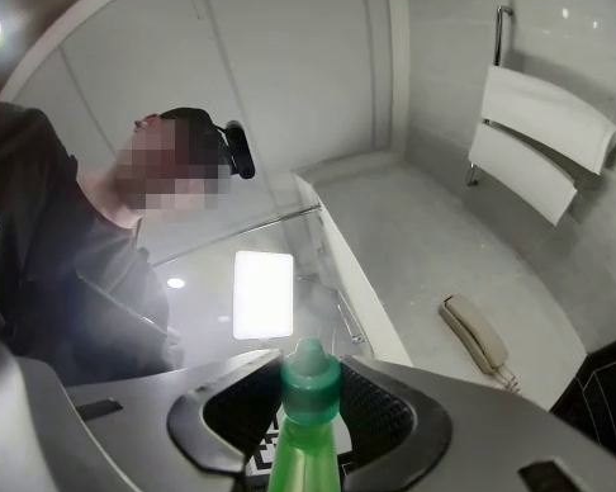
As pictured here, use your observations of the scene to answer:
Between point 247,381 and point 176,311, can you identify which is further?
point 176,311

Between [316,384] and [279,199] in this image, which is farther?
[279,199]

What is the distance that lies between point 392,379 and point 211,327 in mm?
1482

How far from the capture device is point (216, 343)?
3.757 feet

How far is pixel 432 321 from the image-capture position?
431 millimetres

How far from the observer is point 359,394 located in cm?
7.2

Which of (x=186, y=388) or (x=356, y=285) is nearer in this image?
(x=186, y=388)

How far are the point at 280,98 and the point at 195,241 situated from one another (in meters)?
0.937

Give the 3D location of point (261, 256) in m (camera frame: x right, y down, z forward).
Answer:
(-0.225, 0.052, 0.916)

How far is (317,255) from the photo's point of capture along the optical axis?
1.325 m

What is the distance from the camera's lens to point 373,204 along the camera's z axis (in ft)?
2.571

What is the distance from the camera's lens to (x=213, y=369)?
0.070 meters

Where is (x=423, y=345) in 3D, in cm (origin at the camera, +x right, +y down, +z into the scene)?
(29.0, 24.7, 39.9)

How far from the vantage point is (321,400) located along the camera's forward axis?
3.21 inches

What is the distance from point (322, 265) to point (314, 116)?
34.79 inches

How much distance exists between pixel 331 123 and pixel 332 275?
858 millimetres

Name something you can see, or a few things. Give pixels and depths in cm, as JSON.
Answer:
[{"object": "teal cap", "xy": [311, 386], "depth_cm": 8.1}]

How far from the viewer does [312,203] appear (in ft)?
3.273
